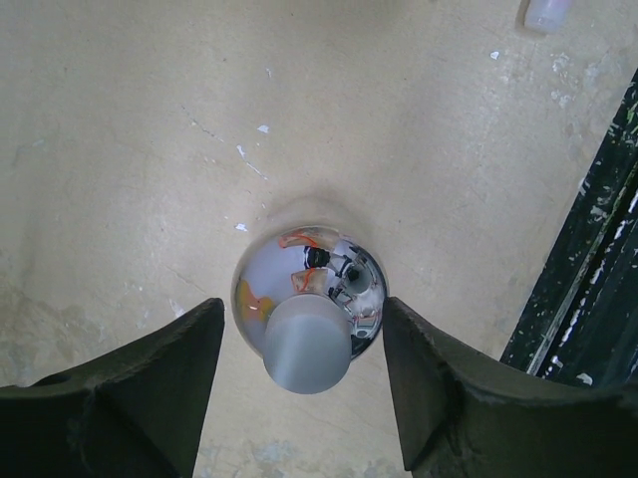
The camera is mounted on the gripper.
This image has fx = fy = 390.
The z-distance from the camera to the surface at (591,54) is 26.1 cm.
Along the camera's viewing axis, the surface at (154,437) is 8.6 cm out.
From where the picture was taken, the surface at (395,347) is about 12.5 cm away.
Checking the surface at (522,347) against the surface at (474,458), the farther from the camera turns out to be the surface at (522,347).
Seen from the camera, the surface at (478,221) lies at a depth of 28.5 cm.
The depth at the surface at (198,80) is 26.0 cm.
